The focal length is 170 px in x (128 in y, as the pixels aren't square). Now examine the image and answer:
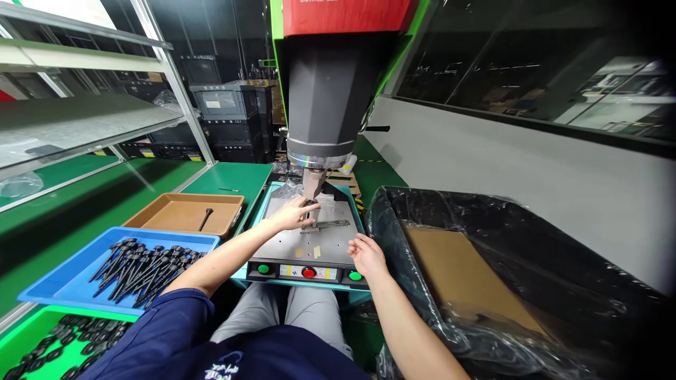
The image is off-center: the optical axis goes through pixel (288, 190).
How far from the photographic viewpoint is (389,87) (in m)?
3.007

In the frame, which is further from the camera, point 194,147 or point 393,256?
point 194,147

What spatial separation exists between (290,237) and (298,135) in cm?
46.4

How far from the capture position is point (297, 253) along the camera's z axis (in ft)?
1.780

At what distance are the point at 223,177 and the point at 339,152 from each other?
2.974 feet

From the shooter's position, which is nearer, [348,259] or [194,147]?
[348,259]

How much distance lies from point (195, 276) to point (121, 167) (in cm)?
131.7

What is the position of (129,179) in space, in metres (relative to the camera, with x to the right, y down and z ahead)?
(-0.952, -0.087, 0.987)

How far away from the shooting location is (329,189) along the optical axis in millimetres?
845

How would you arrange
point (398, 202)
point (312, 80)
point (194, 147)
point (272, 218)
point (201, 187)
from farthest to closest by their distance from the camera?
point (194, 147)
point (201, 187)
point (398, 202)
point (272, 218)
point (312, 80)

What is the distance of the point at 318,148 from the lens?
306 mm

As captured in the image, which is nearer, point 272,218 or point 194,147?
point 272,218

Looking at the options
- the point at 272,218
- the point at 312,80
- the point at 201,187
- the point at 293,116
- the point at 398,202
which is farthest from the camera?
the point at 201,187

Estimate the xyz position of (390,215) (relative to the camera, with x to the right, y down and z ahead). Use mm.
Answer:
(379, 122, 610)

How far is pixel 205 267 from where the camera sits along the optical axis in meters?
0.311

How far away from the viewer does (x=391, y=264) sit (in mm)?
522

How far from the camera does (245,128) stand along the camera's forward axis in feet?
4.556

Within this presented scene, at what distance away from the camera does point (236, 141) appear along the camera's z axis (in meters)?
1.478

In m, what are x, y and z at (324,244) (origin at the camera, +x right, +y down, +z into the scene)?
(0.123, 0.252, 0.572)

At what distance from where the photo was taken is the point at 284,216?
425 millimetres

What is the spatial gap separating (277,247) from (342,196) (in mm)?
433

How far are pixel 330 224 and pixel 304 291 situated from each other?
1.014ft

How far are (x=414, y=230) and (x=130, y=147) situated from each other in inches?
95.25
